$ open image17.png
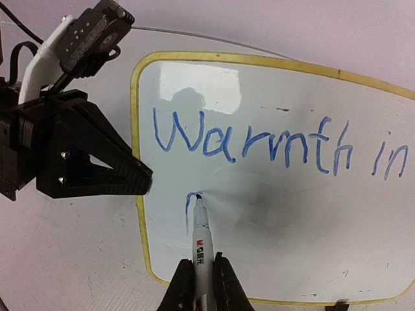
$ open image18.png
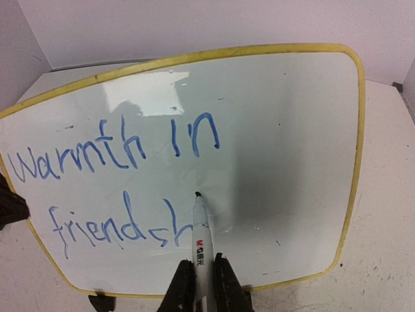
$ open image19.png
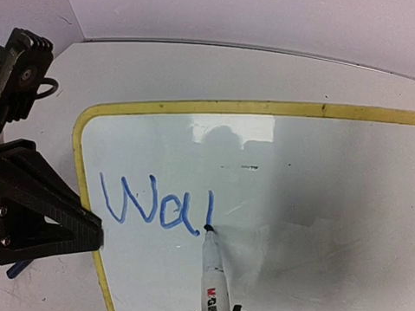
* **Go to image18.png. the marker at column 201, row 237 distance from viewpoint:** 10.9 centimeters
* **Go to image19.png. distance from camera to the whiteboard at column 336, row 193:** 12.1 centimeters
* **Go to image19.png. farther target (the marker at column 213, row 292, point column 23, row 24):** point column 23, row 24
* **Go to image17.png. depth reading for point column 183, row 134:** 14.0 centimeters
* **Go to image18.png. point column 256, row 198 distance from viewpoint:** 15.3 centimeters
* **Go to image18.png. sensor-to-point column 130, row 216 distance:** 16.0 centimeters
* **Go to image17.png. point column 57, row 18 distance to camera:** 49.8 centimeters
